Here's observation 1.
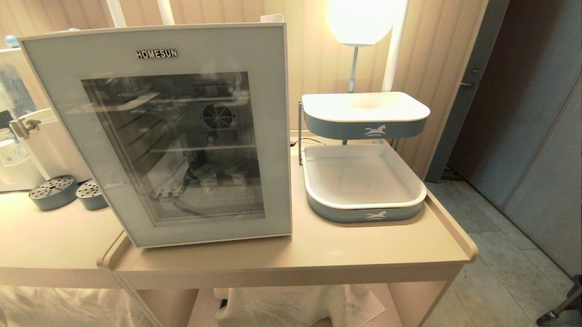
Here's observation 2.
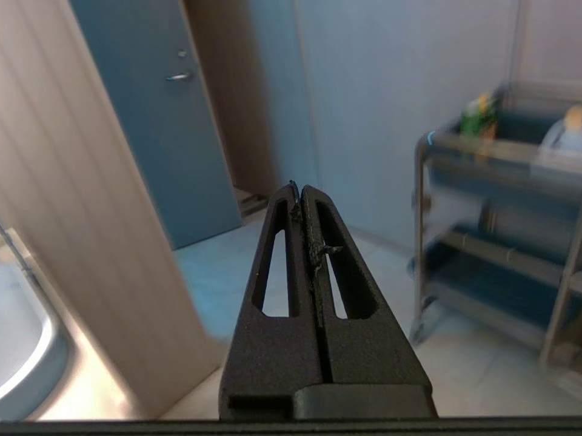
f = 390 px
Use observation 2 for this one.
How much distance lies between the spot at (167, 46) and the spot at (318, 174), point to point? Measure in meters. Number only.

0.95

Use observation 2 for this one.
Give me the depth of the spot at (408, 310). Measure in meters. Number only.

1.68

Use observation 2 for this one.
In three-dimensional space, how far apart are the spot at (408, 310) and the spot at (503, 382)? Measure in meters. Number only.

0.43

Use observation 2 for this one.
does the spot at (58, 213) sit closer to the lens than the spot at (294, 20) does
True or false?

True.

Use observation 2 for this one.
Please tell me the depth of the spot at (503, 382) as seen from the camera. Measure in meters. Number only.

1.34

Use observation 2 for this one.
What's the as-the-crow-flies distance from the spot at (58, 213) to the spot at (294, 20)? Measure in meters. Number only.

1.25

